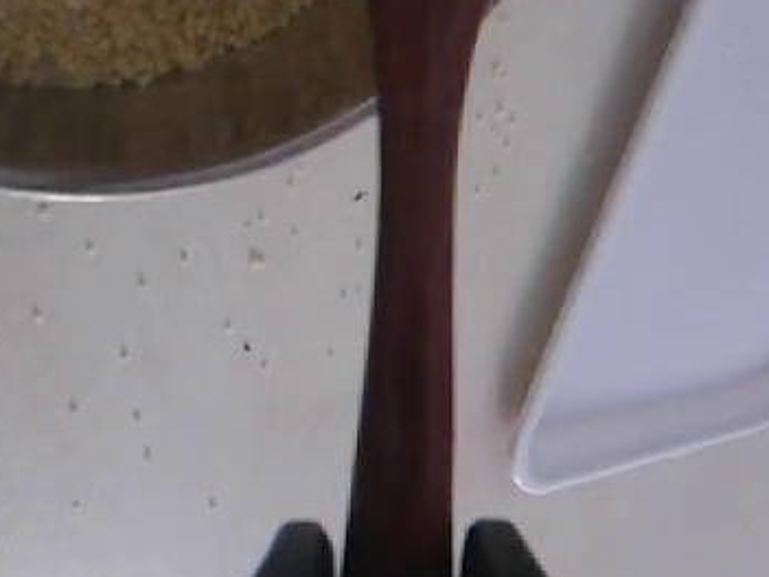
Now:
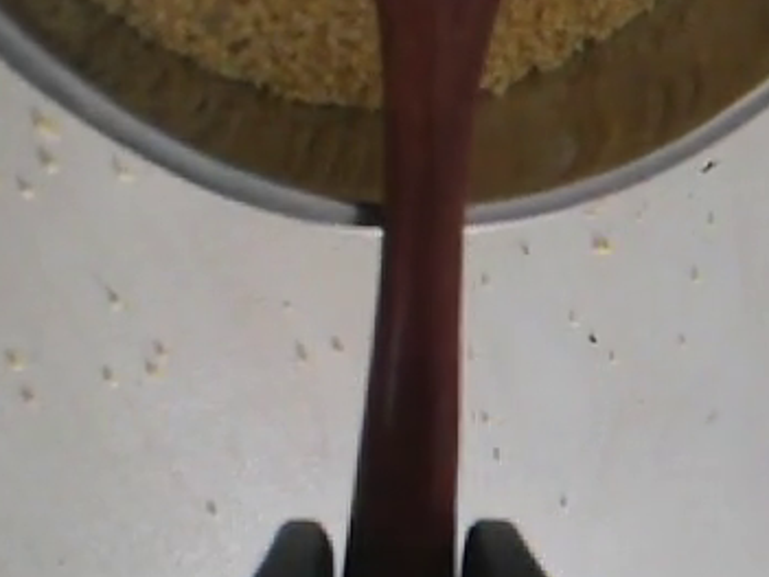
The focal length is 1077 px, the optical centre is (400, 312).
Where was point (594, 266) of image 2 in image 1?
[250, 278]
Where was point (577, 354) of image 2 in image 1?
[231, 360]
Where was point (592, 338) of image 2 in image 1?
[246, 346]
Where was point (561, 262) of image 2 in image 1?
[218, 271]
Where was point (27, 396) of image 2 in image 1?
out of view
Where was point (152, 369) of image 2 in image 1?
out of view
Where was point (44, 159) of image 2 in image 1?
out of view
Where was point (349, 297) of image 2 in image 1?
[0, 287]
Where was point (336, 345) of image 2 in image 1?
out of view
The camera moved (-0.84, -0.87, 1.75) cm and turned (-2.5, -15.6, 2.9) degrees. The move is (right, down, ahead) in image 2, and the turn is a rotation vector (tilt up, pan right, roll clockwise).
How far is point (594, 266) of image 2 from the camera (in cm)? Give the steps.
Match in image 1: (250, 278)
Lens distortion: small
Corrected for the turn = (250, 278) rotated by (2.5, 15.6, -2.9) degrees = (542, 231)
Parallax in x = 542 - 594 = -52 px
Pixels from centre = 542 - 400 = 142 px
Depth = (focal length × move right - pixels from centre × move ahead) / parallax = (1077 × (-0.84) - 142 × 1.75) / (-52) = (-904.68 - 248.5) / (-52) = -1153.18 / (-52) = 22.2 cm
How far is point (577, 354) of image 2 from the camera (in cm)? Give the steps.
Match in image 1: (231, 360)
Lens distortion: small
Corrected for the turn = (231, 360) rotated by (2.5, 15.6, -2.9) degrees = (528, 314)
Parallax in x = 528 - 577 = -49 px
Pixels from centre = 528 - 400 = 128 px
Depth = (focal length × move right - pixels from centre × move ahead) / parallax = (1077 × (-0.84) - 128 × 1.75) / (-49) = (-904.68 - 224) / (-49) = -1128.68 / (-49) = 23.0 cm
